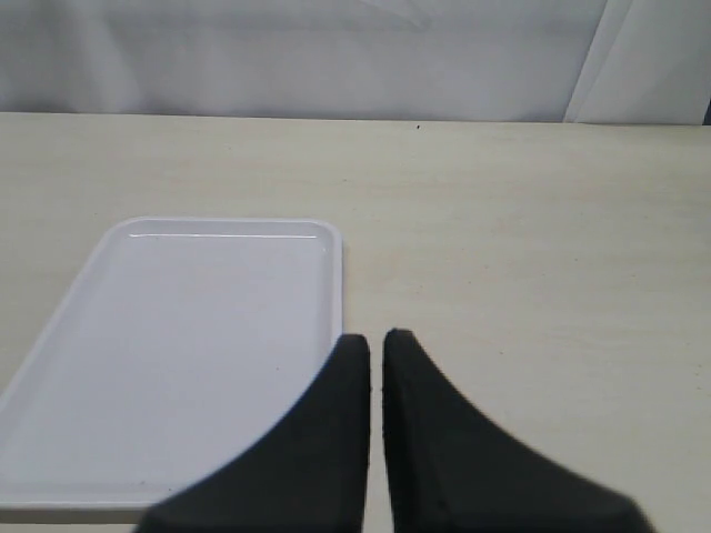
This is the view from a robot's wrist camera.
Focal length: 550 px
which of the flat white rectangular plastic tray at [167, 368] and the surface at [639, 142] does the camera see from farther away Looks like the surface at [639, 142].
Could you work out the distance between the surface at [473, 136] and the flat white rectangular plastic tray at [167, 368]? I get 46.2 centimetres.
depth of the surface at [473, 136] It's roughly 66.6 centimetres from the lens.
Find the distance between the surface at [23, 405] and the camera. 32.2 centimetres or so.
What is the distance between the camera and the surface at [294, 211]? The surface at [294, 211] sits about 51.3 centimetres away.
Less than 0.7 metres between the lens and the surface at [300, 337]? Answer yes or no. Yes.
